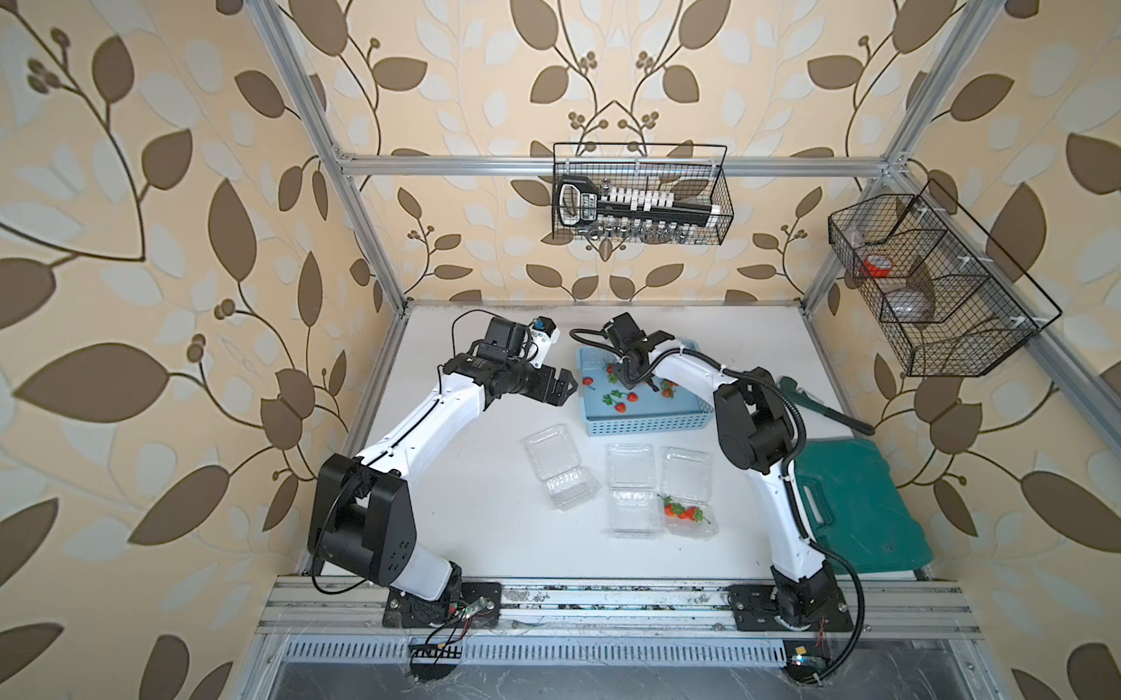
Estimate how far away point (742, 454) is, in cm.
61.0
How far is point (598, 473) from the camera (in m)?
0.92
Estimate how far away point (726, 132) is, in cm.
89.5
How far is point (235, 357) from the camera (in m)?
0.69
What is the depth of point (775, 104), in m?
0.85
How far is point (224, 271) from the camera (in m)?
0.67
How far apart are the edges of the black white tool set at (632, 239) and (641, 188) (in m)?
0.12
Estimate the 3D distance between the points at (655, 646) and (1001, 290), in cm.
79.5
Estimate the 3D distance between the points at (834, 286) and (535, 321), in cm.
89.8
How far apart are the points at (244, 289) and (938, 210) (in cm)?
124.3
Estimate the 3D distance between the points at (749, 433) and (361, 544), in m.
0.50
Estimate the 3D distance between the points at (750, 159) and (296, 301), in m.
0.98
